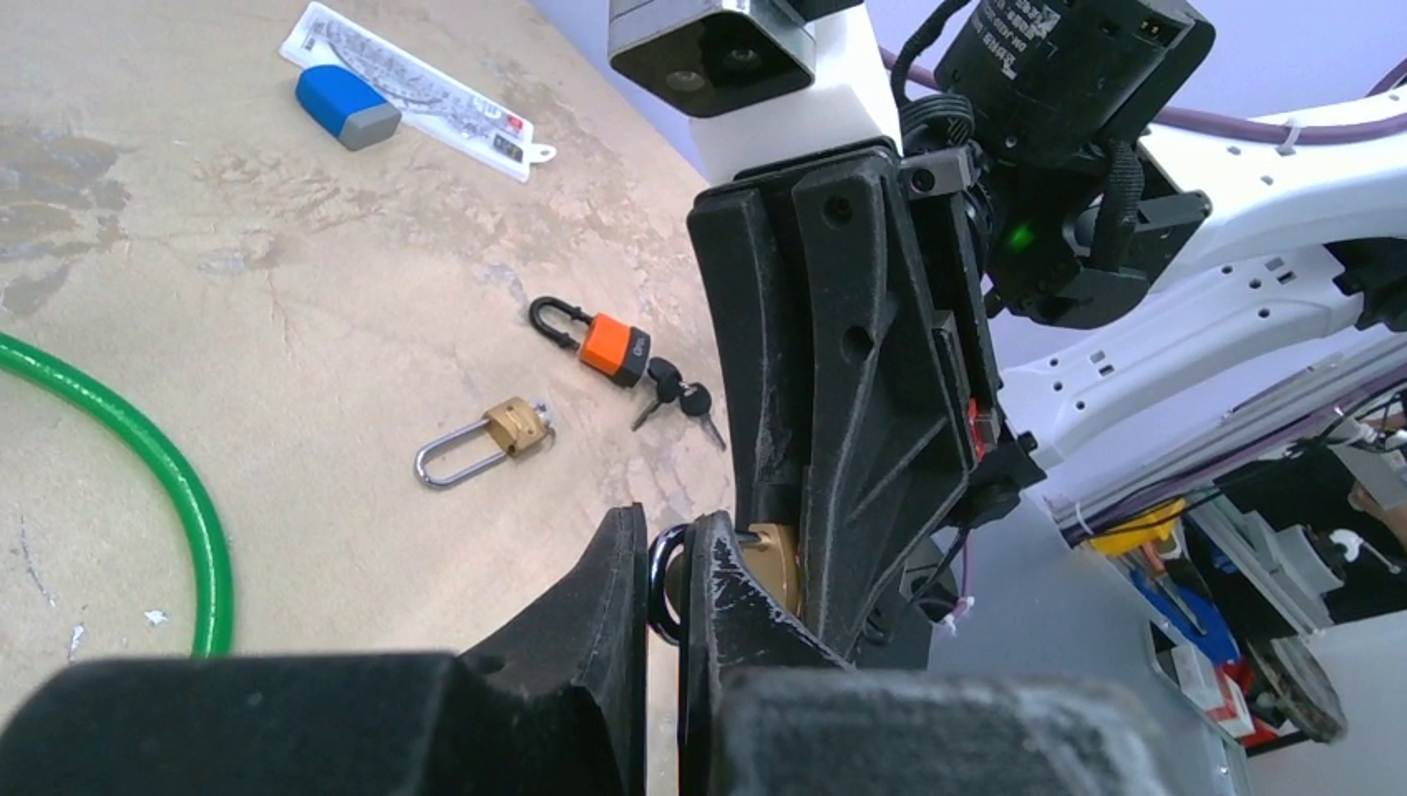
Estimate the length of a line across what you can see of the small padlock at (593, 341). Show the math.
Physical size ≈ 8.4 cm
Edges: (528, 314), (645, 364)
Size in pixels = √((645 − 528)² + (364 − 314)²) = 127 px
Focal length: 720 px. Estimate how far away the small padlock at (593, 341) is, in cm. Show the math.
Distance = focal length × physical size / size in pixels = 720 × 8.4 / 127 = 47.6 cm
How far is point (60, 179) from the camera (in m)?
0.328
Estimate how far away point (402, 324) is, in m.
0.405
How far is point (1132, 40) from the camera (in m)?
0.199
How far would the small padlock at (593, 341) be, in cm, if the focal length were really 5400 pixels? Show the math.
Distance = focal length × physical size / size in pixels = 5400 × 8.4 / 127 = 357.2 cm
